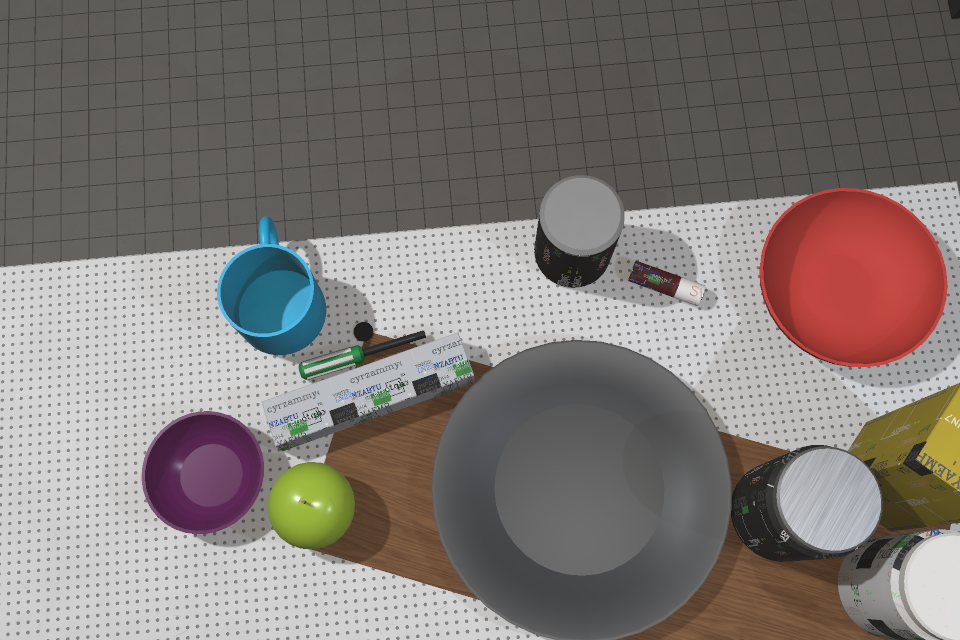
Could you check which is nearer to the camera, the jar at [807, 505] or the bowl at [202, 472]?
the jar
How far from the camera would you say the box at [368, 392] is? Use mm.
943mm
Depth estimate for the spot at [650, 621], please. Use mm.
907mm
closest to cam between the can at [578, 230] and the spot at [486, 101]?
the can at [578, 230]
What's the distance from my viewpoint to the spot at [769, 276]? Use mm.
986mm
